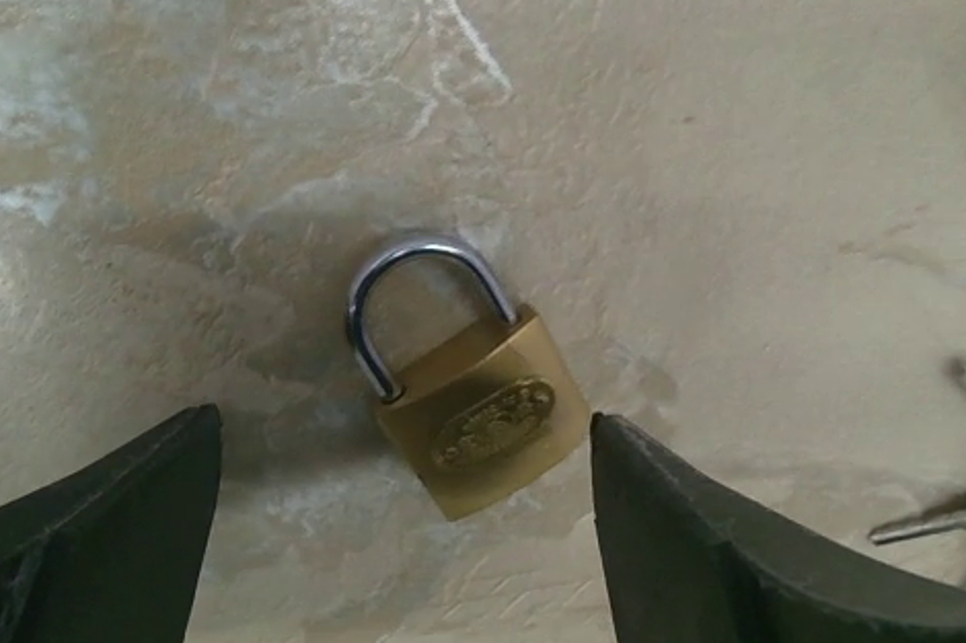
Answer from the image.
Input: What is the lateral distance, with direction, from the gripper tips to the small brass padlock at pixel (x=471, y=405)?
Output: 13mm right.
